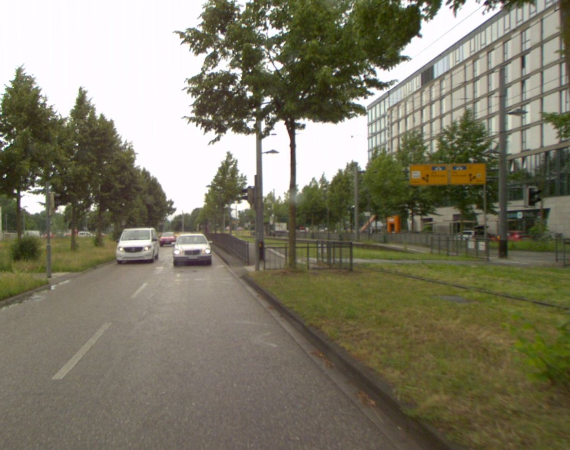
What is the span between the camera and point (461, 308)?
938 cm

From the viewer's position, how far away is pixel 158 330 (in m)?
7.19

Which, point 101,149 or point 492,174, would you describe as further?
point 492,174

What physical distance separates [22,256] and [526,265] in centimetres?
2244

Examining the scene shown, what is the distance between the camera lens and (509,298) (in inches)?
414

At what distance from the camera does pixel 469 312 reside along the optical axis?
354 inches

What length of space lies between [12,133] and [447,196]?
134 ft

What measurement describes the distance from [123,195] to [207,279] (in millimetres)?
30360

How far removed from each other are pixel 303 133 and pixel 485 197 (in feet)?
120

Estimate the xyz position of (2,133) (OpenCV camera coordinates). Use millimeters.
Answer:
(-13886, -4567, 19383)

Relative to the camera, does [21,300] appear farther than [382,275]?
No

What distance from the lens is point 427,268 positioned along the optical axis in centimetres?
1723

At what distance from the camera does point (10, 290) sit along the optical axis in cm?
1041

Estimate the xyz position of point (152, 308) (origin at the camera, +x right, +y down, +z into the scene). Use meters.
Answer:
(-2.93, 1.83, 9.21)

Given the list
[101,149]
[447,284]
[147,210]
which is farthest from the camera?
[147,210]

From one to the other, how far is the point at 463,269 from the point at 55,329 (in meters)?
13.9

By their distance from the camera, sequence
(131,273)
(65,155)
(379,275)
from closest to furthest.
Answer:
(379,275) < (131,273) < (65,155)

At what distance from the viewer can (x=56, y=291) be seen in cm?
1201

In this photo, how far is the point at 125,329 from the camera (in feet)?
23.8

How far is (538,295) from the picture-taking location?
10972 millimetres

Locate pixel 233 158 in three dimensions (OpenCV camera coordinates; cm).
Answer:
(-410, -487, 3275)

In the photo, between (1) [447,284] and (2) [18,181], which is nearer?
(1) [447,284]

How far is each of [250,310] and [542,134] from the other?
5705cm
